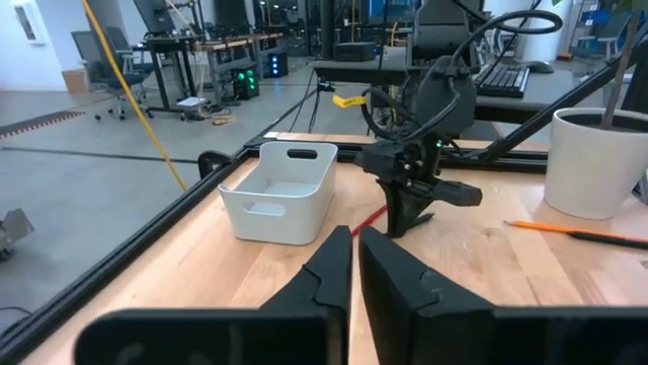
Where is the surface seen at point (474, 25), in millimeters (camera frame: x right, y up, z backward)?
(182, 196, -401)

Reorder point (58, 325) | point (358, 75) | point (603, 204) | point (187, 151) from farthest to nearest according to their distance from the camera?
point (187, 151) > point (358, 75) > point (603, 204) > point (58, 325)

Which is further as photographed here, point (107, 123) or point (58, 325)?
point (107, 123)

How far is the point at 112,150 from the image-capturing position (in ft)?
10.57

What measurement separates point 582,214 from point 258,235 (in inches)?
19.03

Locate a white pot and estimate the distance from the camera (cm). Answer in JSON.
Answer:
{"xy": [597, 161], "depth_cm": 44.5}

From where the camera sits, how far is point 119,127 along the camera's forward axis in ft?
12.80

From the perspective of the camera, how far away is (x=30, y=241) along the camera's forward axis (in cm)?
193.1

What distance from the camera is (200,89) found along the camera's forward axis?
444.9 cm

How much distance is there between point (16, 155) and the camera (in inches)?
125.36

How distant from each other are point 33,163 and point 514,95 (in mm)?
3840

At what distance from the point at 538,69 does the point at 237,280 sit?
4.481 ft

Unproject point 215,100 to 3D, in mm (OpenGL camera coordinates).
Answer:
(-1475, 1118, -4328)

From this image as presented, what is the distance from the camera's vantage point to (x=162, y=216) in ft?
1.66

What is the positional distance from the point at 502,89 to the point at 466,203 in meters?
0.68

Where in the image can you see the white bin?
(284, 193)

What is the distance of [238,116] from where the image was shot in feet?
13.54

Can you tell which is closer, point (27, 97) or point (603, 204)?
point (603, 204)

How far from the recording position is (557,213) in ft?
1.66
